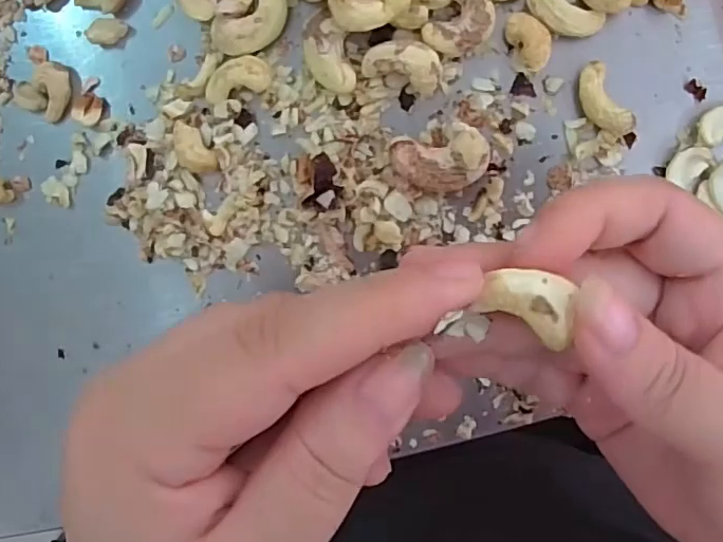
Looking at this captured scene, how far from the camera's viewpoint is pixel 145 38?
21.9 cm

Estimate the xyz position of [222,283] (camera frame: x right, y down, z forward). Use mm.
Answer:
(-49, 4, 227)

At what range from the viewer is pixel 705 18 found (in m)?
0.192

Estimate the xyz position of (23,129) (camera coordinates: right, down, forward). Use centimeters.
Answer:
(-13.5, -5.7, 23.0)

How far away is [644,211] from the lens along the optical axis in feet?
0.432

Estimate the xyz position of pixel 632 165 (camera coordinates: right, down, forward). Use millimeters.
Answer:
(89, -37, 202)

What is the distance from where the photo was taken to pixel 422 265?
0.123 m

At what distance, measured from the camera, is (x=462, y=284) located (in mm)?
121

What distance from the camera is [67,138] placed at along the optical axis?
22.7 cm

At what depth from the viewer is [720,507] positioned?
0.407 feet

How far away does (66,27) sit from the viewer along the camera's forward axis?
22.2 cm

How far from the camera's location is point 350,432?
0.398 feet
